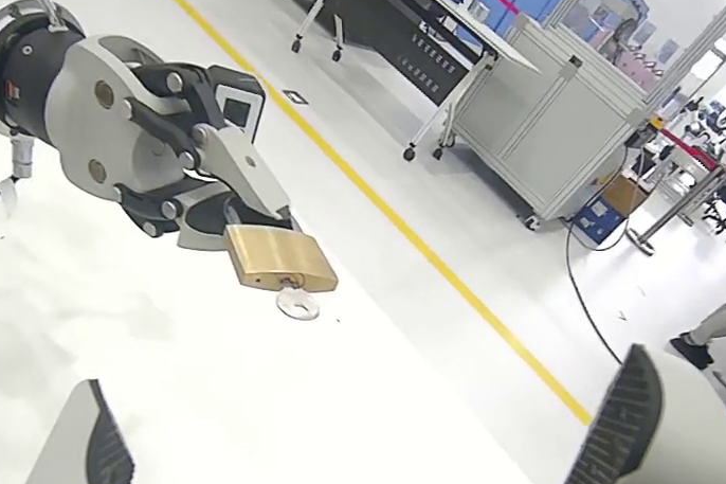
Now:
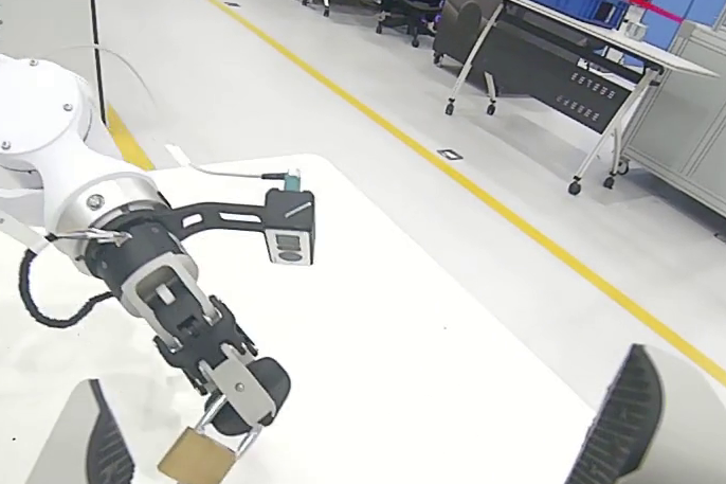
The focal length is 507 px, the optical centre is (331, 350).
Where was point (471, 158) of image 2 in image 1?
[315, 104]
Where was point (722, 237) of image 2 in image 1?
[521, 219]
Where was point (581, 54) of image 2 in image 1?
[423, 17]
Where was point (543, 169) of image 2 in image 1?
[381, 129]
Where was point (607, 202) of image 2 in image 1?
[435, 172]
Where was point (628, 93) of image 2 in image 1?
[464, 71]
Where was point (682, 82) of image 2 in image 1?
[510, 71]
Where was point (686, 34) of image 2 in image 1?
[519, 26]
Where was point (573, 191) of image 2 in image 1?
[407, 156]
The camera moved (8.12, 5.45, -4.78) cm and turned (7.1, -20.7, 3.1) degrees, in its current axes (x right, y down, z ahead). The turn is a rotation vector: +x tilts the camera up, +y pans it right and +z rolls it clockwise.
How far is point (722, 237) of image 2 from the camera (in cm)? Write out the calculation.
Same point in image 1: (521, 219)
Lens distortion: too large to triangulate
Depth by eye: about 261.5 cm
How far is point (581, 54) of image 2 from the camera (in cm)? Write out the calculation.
Same point in image 1: (423, 17)
Lens distortion: too large to triangulate
Depth by eye: about 254.3 cm
